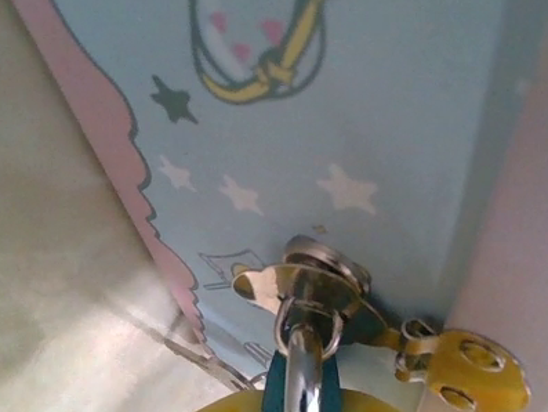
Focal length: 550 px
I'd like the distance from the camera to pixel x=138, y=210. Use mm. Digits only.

95

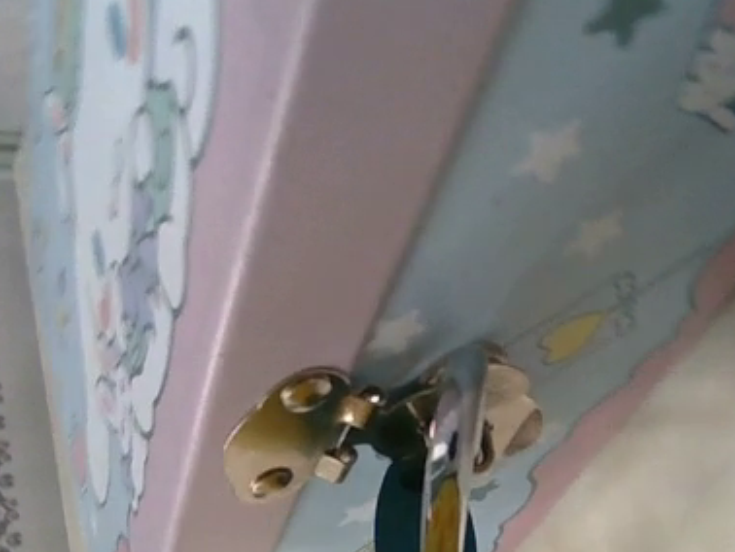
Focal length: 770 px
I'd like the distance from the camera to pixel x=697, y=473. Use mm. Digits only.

120

